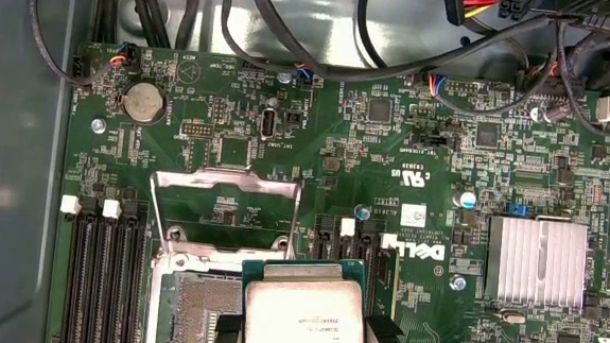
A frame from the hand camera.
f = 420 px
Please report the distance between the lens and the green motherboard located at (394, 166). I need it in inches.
Looks like 8.7 inches.
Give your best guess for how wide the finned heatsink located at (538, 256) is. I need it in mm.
I'd put it at 47 millimetres.
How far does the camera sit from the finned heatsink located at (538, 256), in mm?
I'd say 209 millimetres.
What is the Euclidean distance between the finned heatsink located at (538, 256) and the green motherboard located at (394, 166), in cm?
The distance is about 8.4 centimetres.
